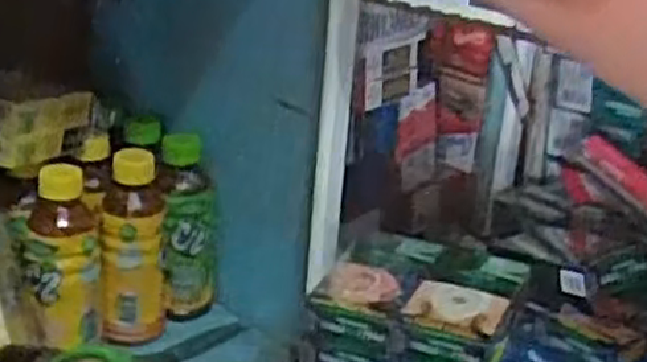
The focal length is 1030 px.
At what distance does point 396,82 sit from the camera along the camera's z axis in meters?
0.79

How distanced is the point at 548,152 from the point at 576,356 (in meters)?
0.28

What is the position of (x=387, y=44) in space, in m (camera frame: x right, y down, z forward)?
(0.046, -0.100, 0.747)

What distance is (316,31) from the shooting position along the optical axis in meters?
0.69

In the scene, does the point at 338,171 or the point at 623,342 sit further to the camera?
the point at 338,171

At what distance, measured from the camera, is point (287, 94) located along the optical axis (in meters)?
0.76

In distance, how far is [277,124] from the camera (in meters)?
0.78

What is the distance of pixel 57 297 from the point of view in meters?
0.76

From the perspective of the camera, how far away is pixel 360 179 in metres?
0.85

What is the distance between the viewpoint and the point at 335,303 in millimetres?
612

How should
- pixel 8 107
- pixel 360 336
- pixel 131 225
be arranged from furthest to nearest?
pixel 131 225, pixel 8 107, pixel 360 336

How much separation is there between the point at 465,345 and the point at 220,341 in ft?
1.02

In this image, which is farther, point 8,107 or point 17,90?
point 17,90

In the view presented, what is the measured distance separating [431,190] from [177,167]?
22.8 centimetres

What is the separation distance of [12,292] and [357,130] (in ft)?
0.94

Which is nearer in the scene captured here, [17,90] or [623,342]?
[623,342]

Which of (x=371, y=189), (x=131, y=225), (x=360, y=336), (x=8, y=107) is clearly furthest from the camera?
(x=371, y=189)

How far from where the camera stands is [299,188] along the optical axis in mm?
809

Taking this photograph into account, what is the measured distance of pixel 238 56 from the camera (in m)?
0.76

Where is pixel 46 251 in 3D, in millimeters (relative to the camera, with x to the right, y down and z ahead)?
(-200, 51, 748)

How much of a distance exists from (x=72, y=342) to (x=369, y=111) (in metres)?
0.28

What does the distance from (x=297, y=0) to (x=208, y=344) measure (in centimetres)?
30.3

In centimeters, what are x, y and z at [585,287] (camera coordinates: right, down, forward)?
(16.9, 6.9, 66.3)
